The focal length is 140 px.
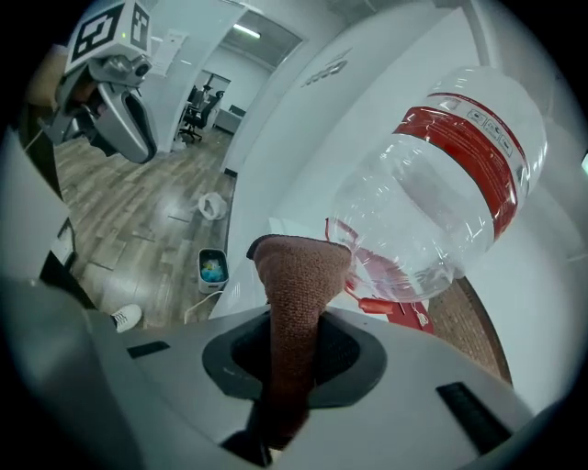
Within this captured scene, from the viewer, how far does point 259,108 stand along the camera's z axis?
1.417 meters

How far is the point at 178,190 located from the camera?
1154 millimetres

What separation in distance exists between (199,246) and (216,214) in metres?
0.401

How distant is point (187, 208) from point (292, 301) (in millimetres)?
1479

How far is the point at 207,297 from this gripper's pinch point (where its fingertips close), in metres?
0.905

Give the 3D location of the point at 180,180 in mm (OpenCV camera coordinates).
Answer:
(-1332, -639, 1256)

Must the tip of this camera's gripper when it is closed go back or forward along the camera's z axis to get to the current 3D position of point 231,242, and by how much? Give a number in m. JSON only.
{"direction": "forward", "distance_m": 0.853}

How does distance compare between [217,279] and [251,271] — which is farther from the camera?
[217,279]

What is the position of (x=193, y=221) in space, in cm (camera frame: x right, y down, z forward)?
(-90.5, -12.4, 105.1)

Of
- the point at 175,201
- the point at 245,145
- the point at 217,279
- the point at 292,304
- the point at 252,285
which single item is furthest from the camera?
the point at 245,145

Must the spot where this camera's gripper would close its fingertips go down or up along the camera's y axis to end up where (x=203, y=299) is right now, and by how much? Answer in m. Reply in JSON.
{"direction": "down", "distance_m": 0.345}

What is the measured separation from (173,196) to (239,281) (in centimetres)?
137.5

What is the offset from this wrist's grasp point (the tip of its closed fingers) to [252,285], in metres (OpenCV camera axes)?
(-0.082, 0.047, 0.158)

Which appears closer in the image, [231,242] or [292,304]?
[292,304]

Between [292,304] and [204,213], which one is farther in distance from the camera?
[204,213]

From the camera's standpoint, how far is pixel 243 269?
0.328 metres

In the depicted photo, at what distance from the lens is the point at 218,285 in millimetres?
724

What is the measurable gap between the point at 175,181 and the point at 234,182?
2.831 feet

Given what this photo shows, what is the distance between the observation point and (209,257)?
79.8 centimetres

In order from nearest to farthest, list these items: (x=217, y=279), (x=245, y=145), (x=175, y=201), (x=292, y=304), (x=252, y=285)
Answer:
1. (x=292, y=304)
2. (x=252, y=285)
3. (x=217, y=279)
4. (x=175, y=201)
5. (x=245, y=145)

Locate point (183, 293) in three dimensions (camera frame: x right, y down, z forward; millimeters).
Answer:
(-684, 350, 665)

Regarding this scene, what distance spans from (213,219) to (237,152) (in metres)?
1.215

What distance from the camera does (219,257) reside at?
835mm

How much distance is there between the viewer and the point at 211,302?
0.737m

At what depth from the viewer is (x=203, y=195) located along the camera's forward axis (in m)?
1.342

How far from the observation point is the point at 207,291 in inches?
28.71
